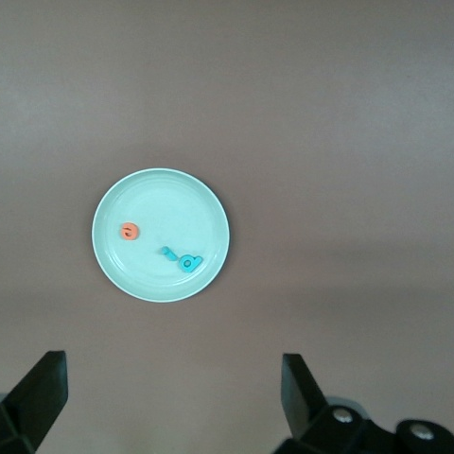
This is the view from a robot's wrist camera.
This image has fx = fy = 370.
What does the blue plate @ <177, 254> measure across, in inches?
About 7.8 in
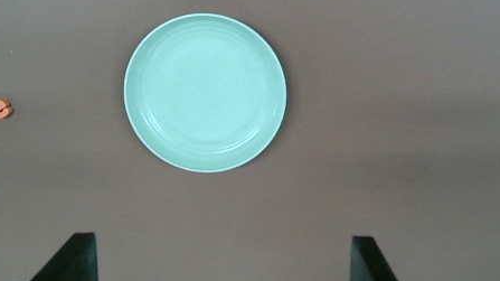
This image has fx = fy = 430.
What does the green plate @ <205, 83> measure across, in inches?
About 7.8 in
